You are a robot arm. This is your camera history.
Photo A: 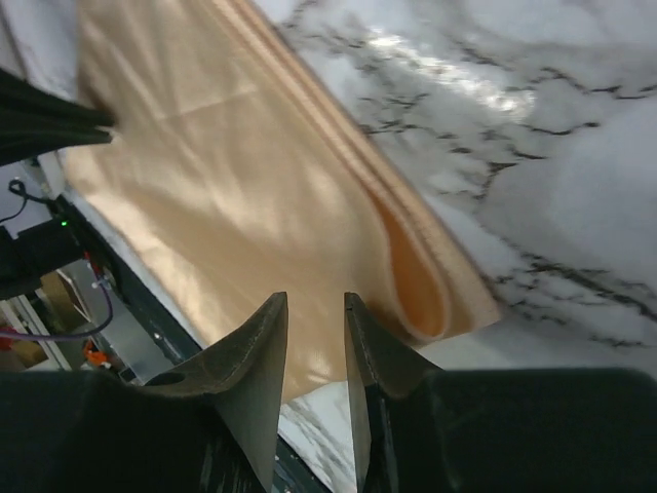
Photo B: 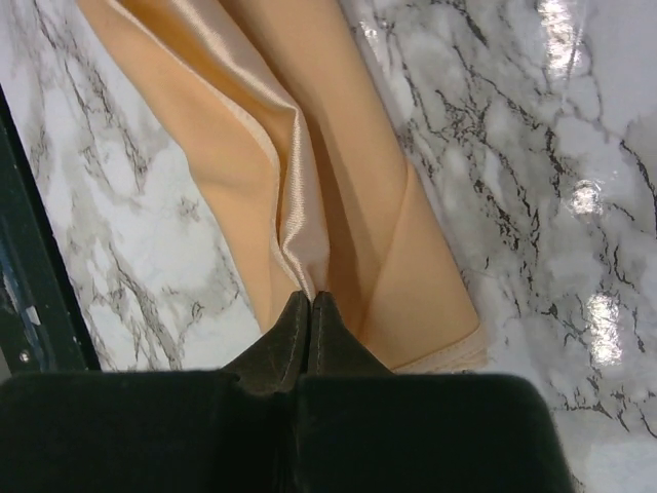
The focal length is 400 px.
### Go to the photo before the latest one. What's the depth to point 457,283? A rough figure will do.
roughly 13 cm

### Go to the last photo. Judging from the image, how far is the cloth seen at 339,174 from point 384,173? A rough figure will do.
roughly 2 cm

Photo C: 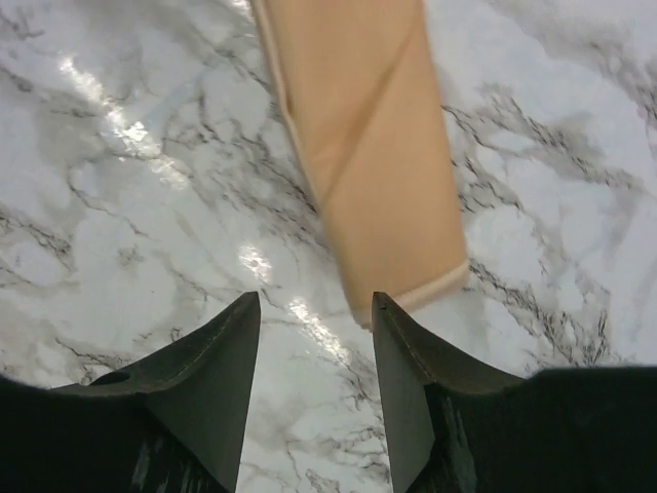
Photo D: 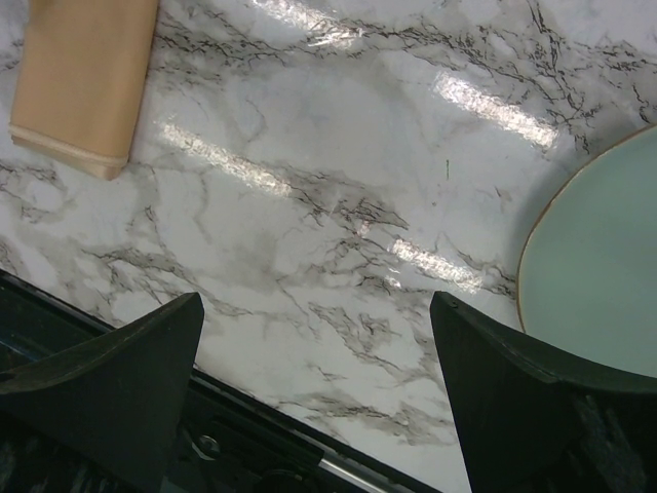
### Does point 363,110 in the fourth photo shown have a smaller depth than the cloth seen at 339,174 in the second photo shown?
nope

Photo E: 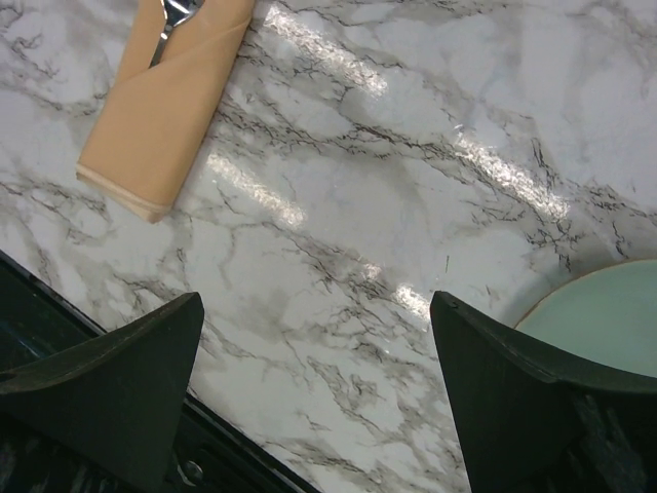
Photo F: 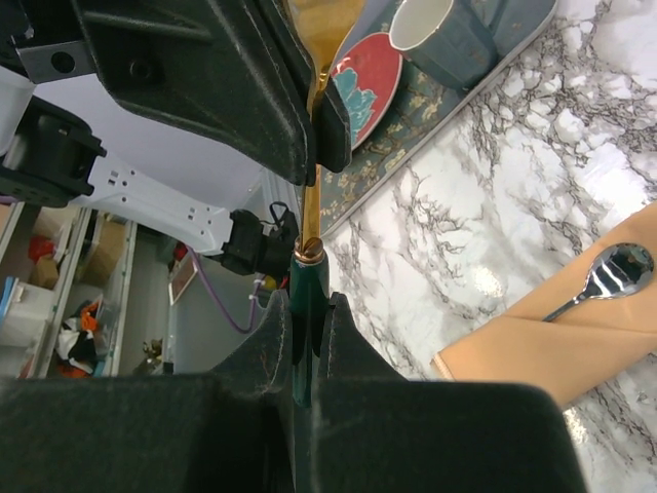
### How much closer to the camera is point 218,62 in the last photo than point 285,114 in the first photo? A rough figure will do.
7 cm

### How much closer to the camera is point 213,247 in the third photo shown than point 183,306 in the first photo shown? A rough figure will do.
6 cm

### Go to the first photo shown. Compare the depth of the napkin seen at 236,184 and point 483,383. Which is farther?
the napkin seen at 236,184

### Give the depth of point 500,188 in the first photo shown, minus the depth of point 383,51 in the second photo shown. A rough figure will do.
-5 cm

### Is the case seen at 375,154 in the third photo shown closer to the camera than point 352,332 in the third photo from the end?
yep

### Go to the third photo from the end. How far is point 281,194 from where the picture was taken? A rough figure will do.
roughly 30 cm

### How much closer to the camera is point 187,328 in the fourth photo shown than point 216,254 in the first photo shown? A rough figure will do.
12 cm

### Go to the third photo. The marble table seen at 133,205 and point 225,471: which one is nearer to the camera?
point 225,471

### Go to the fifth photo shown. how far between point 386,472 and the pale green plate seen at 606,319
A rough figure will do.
roughly 23 cm

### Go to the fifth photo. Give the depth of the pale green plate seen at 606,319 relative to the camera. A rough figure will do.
roughly 28 cm

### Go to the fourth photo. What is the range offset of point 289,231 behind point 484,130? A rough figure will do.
roughly 5 cm

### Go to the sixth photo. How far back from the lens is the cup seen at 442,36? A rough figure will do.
roughly 40 cm

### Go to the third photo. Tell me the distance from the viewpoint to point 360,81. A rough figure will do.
roughly 21 cm

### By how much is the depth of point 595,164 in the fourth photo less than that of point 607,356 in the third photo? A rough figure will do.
6 cm

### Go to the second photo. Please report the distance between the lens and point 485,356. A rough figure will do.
roughly 17 cm

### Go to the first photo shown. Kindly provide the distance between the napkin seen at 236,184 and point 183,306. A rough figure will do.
roughly 15 cm

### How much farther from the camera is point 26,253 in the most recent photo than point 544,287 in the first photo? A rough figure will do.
207 cm

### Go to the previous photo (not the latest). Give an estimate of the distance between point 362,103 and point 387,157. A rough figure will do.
roughly 4 cm

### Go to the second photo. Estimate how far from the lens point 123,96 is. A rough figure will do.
roughly 22 cm

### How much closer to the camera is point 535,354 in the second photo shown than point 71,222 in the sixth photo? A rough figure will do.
226 cm

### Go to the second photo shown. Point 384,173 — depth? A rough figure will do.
roughly 16 cm

